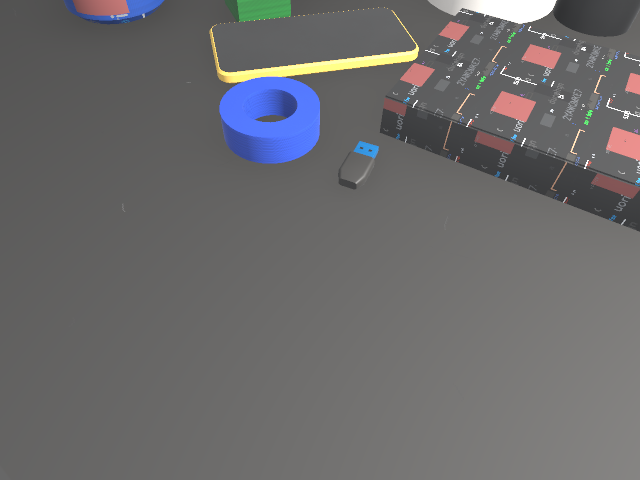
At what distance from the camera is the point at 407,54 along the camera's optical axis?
330 millimetres

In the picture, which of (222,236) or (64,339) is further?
(222,236)

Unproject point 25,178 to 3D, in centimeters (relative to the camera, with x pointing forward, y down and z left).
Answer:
(25.7, -3.4, 16.2)

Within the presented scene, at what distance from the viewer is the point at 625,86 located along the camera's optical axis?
277 mm

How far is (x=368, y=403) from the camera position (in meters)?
0.183

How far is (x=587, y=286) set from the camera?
0.219 m

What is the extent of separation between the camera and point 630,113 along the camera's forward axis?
26.0 cm

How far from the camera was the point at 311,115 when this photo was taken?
26.5cm

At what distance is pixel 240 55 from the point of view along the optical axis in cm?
32.3

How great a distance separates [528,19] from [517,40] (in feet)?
0.292

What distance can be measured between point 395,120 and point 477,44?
3.41 inches

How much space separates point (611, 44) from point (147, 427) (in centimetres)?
40.6

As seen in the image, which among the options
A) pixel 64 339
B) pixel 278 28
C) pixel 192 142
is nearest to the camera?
pixel 64 339

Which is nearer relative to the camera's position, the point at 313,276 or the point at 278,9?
the point at 313,276

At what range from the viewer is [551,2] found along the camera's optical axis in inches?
14.80

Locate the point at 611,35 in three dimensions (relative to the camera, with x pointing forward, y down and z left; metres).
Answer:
(0.363, -0.160, -0.227)

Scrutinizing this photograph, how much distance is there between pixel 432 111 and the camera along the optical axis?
258mm

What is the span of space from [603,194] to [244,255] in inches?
7.25

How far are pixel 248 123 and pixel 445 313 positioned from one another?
14.6 cm

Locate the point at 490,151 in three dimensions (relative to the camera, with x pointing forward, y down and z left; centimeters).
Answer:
(25.5, -4.8, -9.3)

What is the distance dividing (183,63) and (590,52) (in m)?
0.273

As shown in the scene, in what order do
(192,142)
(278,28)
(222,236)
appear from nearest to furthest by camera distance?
(222,236), (192,142), (278,28)

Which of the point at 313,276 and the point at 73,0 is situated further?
the point at 73,0
